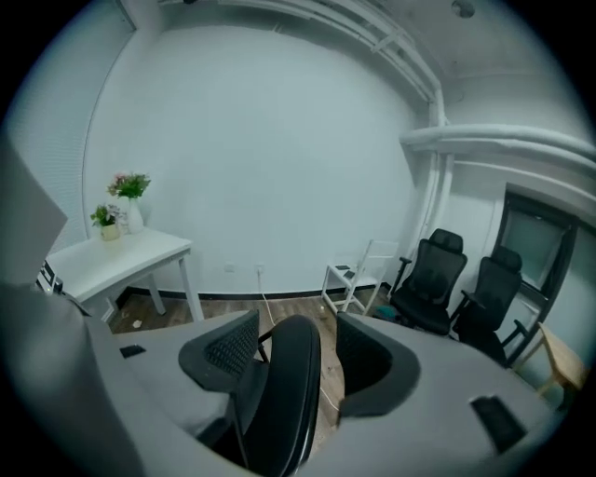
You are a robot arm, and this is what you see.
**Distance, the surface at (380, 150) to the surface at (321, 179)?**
around 81 centimeters

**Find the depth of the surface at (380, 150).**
around 123 centimeters

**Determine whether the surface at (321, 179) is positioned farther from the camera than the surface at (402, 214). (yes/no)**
no

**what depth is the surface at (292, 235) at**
around 125 centimeters

